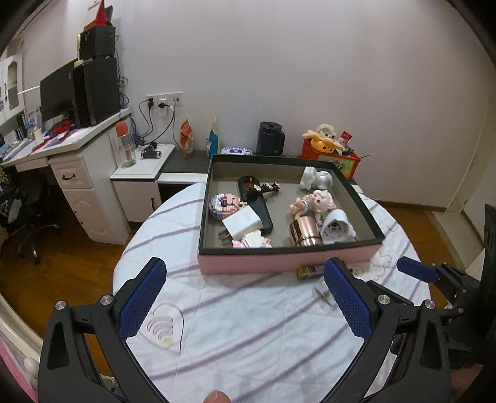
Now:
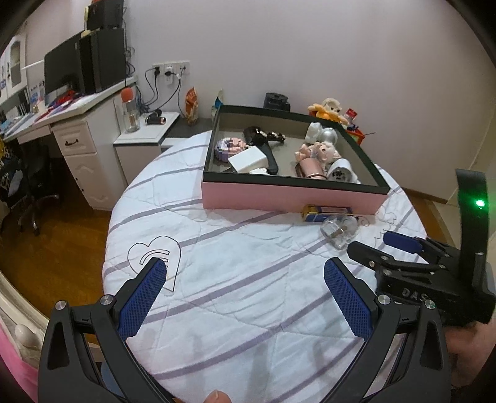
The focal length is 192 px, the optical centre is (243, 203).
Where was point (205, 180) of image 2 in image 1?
[201, 253]
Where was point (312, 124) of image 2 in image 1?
[306, 169]
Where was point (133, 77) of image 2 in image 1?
[127, 108]
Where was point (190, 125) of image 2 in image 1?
[185, 158]
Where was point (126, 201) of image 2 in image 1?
[127, 264]
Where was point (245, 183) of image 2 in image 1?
[240, 255]
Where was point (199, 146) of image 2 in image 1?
[193, 202]
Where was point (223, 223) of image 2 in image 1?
[222, 289]
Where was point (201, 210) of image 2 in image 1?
[199, 276]
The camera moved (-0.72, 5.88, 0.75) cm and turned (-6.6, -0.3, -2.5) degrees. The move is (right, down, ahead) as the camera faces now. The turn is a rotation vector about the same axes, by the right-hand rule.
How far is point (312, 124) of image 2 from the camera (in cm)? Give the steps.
In image 1: (306, 169)
Lens distortion: too large to triangulate
Depth ≈ 36.0 cm
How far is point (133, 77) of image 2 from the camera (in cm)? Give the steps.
In image 1: (127, 108)
Lens distortion: too large to triangulate
Depth ≈ 86.1 cm
